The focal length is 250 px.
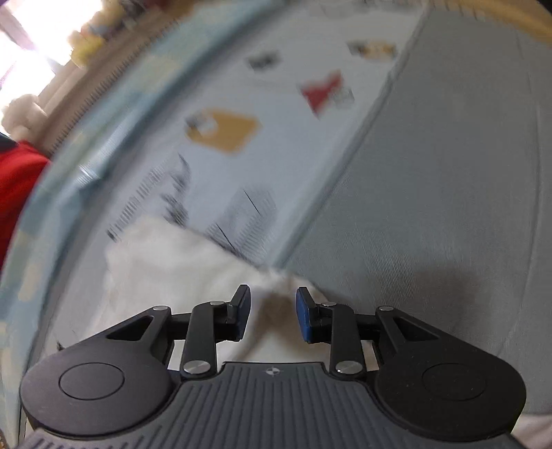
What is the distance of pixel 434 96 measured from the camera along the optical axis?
226mm

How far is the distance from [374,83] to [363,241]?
0.21 meters

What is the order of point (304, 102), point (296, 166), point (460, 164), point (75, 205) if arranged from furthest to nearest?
point (75, 205) > point (304, 102) > point (296, 166) > point (460, 164)

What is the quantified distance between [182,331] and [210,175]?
23.8cm

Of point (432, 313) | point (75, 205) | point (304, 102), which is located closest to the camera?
point (432, 313)

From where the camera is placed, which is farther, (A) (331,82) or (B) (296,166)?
(A) (331,82)

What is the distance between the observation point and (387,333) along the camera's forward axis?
7.2cm

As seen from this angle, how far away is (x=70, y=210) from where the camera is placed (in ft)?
1.27

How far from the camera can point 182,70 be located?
1.500 ft

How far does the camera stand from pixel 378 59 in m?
0.28

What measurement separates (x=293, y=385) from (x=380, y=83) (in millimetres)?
331

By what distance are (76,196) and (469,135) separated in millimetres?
608

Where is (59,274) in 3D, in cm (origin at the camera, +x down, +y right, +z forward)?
(8.7, -41.3, 36.9)

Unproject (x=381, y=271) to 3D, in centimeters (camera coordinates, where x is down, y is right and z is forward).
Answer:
(3.2, 8.3, 18.3)

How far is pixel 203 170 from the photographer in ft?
1.01

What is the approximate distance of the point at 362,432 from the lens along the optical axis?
0.117 ft

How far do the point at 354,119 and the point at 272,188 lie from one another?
0.392ft

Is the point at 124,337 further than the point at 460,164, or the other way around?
the point at 460,164

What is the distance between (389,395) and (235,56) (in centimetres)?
55.3

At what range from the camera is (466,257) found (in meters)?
0.16

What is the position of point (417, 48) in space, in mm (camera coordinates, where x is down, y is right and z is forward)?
(-273, 219, 271)

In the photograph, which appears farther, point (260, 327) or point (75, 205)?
point (75, 205)

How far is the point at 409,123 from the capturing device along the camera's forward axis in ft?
0.74
